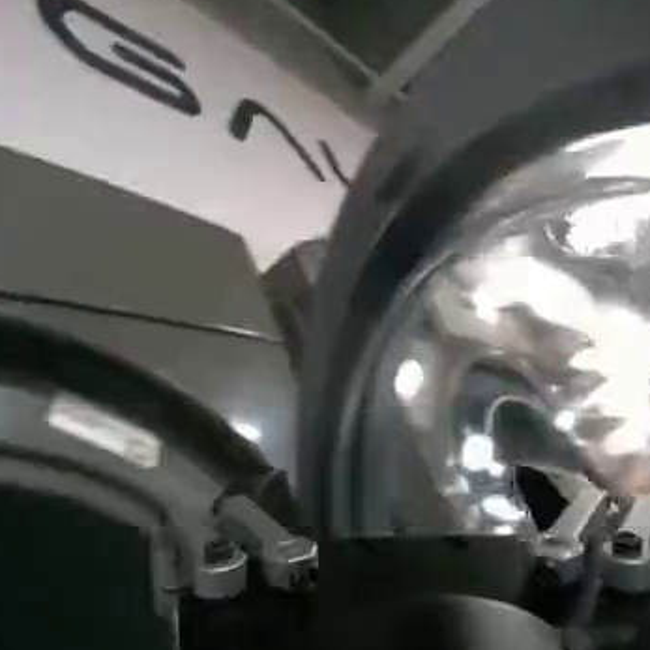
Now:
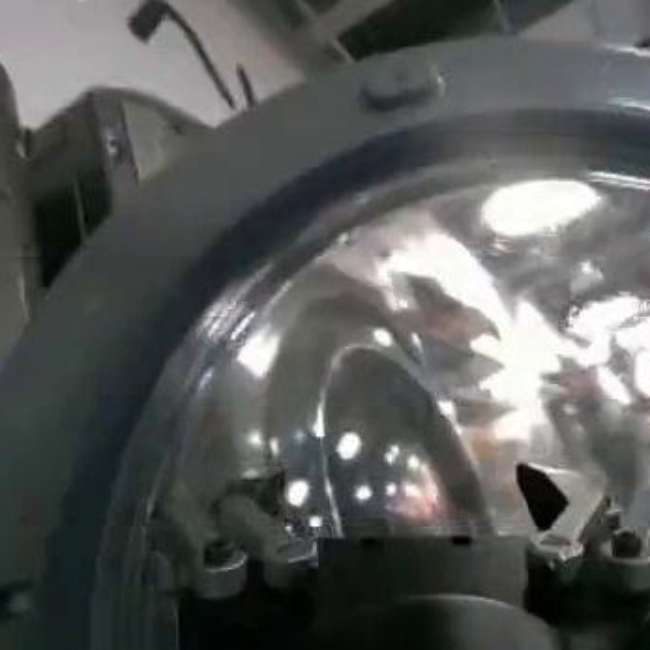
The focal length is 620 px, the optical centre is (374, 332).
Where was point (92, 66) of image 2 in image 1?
[207, 173]
